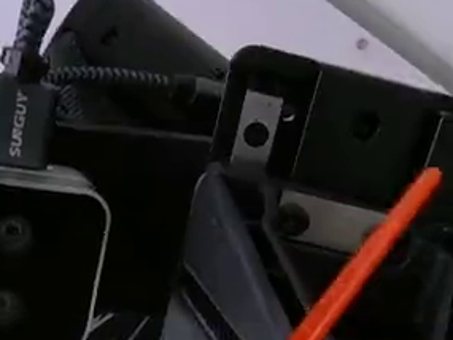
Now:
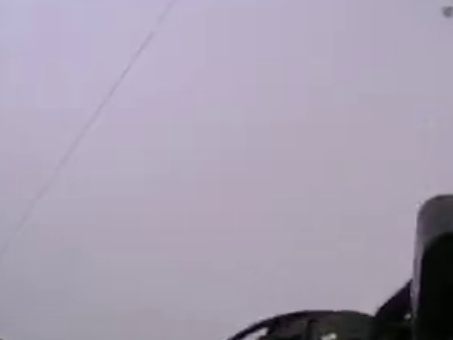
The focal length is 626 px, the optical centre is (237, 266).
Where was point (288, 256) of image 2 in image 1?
hidden
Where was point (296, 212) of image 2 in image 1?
hidden
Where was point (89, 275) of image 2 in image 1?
hidden
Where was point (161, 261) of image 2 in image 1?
hidden
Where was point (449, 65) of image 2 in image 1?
hidden
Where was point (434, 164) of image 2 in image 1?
hidden
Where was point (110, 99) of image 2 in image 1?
hidden
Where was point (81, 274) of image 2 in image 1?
hidden
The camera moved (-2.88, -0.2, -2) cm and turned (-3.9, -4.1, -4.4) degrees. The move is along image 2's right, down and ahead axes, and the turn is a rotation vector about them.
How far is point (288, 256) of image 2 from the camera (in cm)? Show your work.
Same point in image 1: hidden, so can't triangulate
Depth ≈ 89.8 cm
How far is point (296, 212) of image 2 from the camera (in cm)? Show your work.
Same point in image 1: hidden, so can't triangulate
Depth ≈ 88.5 cm
